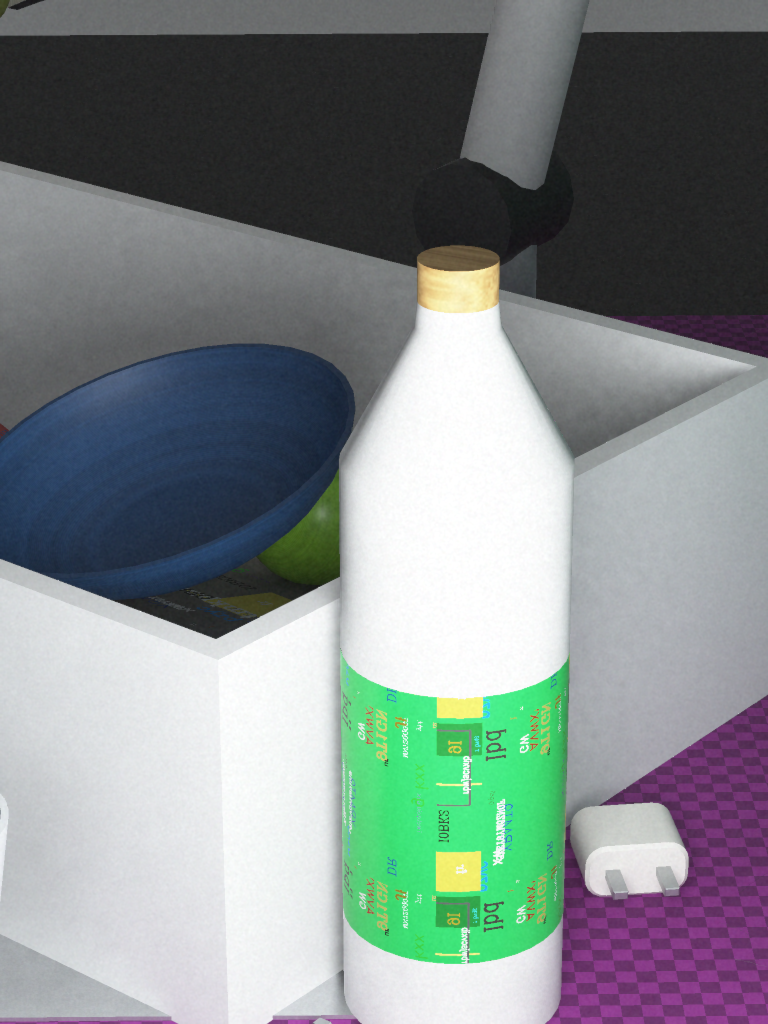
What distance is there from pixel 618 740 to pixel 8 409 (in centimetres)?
53.9

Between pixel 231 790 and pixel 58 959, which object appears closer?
pixel 231 790

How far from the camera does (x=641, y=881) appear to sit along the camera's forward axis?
1.237 meters

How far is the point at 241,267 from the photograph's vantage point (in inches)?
60.88

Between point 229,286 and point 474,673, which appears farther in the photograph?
point 229,286

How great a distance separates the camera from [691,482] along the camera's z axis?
130.5 centimetres

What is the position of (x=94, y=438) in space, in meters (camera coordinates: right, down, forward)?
(-0.136, -0.034, 1.353)

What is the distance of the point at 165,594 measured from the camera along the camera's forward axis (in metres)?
1.301

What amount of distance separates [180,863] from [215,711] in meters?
0.076

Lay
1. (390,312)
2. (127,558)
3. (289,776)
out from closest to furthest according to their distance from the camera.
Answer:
(289,776), (127,558), (390,312)

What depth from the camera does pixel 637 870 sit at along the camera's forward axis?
1235mm

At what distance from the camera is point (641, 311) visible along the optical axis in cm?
422.2

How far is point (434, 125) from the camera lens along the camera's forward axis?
5134 millimetres

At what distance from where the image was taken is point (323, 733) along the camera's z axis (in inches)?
44.55

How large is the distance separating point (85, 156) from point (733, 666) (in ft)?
12.173

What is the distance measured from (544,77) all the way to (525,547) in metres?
0.649

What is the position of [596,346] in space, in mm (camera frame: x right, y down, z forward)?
(104, -81, 1408)

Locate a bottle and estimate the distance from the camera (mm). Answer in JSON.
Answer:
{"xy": [455, 671], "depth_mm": 1064}
